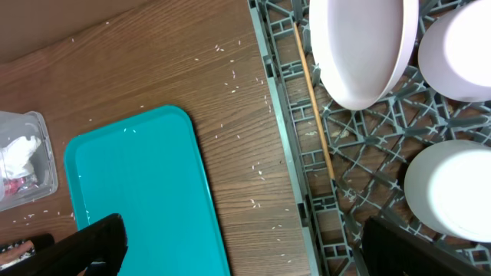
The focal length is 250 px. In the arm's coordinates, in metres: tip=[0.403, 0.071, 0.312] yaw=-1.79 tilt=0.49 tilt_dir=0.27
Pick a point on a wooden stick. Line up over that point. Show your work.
Wooden stick: pixel (297, 35)
Going straight down, the gripper lands at: (287, 166)
Gap right in the picture ~ 0.008 m
Gap up in the picture ~ 0.191 m
Picture right, in the arm's axes = (cos(yaw), sin(yaw)) = (cos(-1.79), sin(-1.79)) = (-0.217, -0.976)
Picture up, in the arm's axes = (-sin(yaw), cos(yaw)) = (0.976, -0.217)
Move = gap right * picture right + gap up * picture up = 0.008 * (-0.217, -0.976) + 0.191 * (0.976, -0.217) = (0.185, -0.049) m
Target = tip + move = (0.403, 0.071) + (0.185, -0.049) = (0.588, 0.022) m
Distance to move = sqrt(0.185**2 + (-0.049)**2) = 0.191 m
Lined up before moving (within 0.02 m)? 0.191 >= 0.02, so no
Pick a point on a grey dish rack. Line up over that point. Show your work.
Grey dish rack: pixel (377, 136)
Going straight down, the gripper lands at: (287, 166)
Gap right in the picture ~ 0.122 m
Gap up in the picture ~ 0.037 m
Picture right, in the arm's axes = (cos(yaw), sin(yaw)) = (cos(-1.79), sin(-1.79)) = (-0.217, -0.976)
Picture up, in the arm's axes = (-sin(yaw), cos(yaw)) = (0.976, -0.217)
Move = gap right * picture right + gap up * picture up = 0.122 * (-0.217, -0.976) + 0.037 * (0.976, -0.217) = (0.010, -0.127) m
Target = tip + move = (0.403, 0.071) + (0.010, -0.127) = (0.413, -0.056) m
Distance to move = sqrt(0.010**2 + (-0.127)**2) = 0.127 m
Lined up before moving (within 0.02 m)? 0.127 >= 0.02, so no
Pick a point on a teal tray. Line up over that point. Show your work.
Teal tray: pixel (136, 176)
Going straight down, the gripper lands at: (287, 166)
Gap right in the picture ~ -0.296 m
Gap up in the picture ~ -0.041 m
Picture right, in the arm's axes = (cos(yaw), sin(yaw)) = (cos(-1.79), sin(-1.79)) = (-0.217, -0.976)
Picture up, in the arm's axes = (-sin(yaw), cos(yaw)) = (0.976, -0.217)
Move = gap right * picture right + gap up * picture up = -0.296 * (-0.217, -0.976) + (-0.041) * (0.976, -0.217) = (0.024, 0.298) m
Target = tip + move = (0.403, 0.071) + (0.024, 0.298) = (0.427, 0.369) m
Distance to move = sqrt(0.024**2 + 0.298**2) = 0.299 m
Lined up before moving (within 0.02 m)? 0.299 >= 0.02, so no
